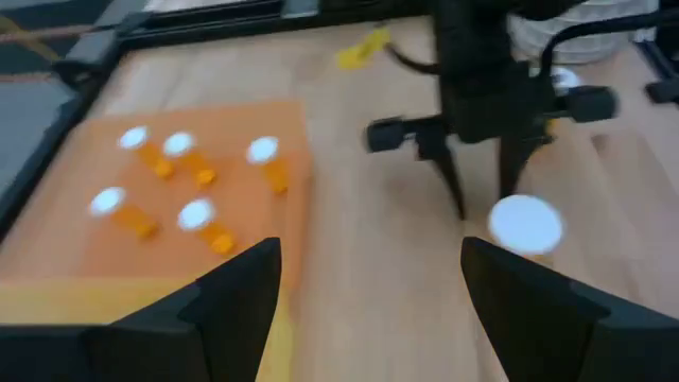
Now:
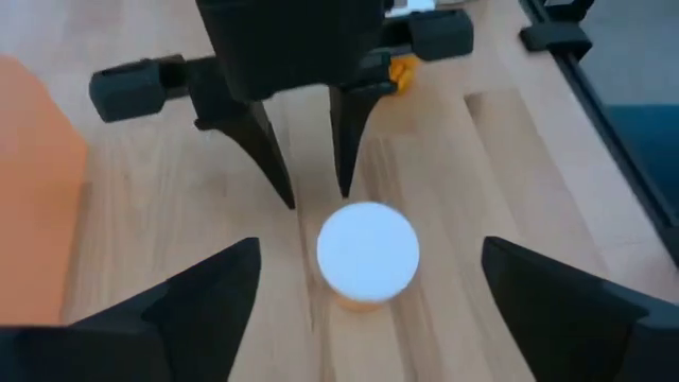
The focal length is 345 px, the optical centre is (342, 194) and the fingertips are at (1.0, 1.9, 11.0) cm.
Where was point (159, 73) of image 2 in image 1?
[403, 126]
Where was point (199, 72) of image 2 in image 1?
[422, 125]
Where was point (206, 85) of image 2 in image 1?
[425, 132]
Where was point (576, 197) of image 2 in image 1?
out of view
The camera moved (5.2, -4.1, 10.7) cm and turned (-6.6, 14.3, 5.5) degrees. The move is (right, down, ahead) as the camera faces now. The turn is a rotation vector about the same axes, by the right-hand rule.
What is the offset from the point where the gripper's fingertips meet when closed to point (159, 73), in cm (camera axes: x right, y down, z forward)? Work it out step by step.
Same point in image 1: (403, 126)
Lens distortion: small
Without the rotation = (403, 126) rotated by (6.6, -14.3, -5.5) degrees = (308, 83)
Shift in x = 308 − 159 = 149 px
Pixels from centre = 308 − 342 = -34 px
Depth = (focal length × move right − pixels from centre × move ahead) ÷ shift = (345 × 5.2 − (-34) × 10.7) ÷ 149 = (1794 − (-363.8)) ÷ 149 = 2157.8 ÷ 149 = 14.5 cm
Right of the camera = (x − centre x) × depth ÷ focal length = (159 − 342) × 14.5 ÷ 345 = -7.7 cm
Down from the camera = (y − centre y) × depth ÷ focal length = (73 − 194) × 14.5 ÷ 345 = -5.1 cm
Offset = (right, down, depth) − fingertips = (-7.7, -5.1, 14.5) − (1.0, 1.9, 11.0) = (-8.7, -7.0, 3.5) cm
Would closing now pinch that exact spot? no
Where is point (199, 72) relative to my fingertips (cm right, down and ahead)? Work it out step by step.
Same point in image 1: (422, 125)
Lens distortion: small
Without the rotation = (422, 125) rotated by (6.6, -14.3, -5.5) degrees = (327, 81)
Shift in x = 327 − 199 = 128 px
Pixels from centre = 327 − 342 = -15 px
Depth = (focal length × move right − pixels from centre × move ahead) ÷ shift = (345 × 5.2 − (-15) × 10.7) ÷ 128 = (1794 − (-160.5)) ÷ 128 = 1954.5 ÷ 128 = 15.3 cm
Right of the camera = (x − centre x) × depth ÷ focal length = (199 − 342) × 15.3 ÷ 345 = -6.3 cm
Down from the camera = (y − centre y) × depth ÷ focal length = (72 − 194) × 15.3 ÷ 345 = -5.4 cm
Offset = (right, down, depth) − fingertips = (-6.3, -5.4, 15.3) − (1.0, 1.9, 11.0) = (-7.3, -7.3, 4.3) cm
Would closing now pinch that exact spot? no
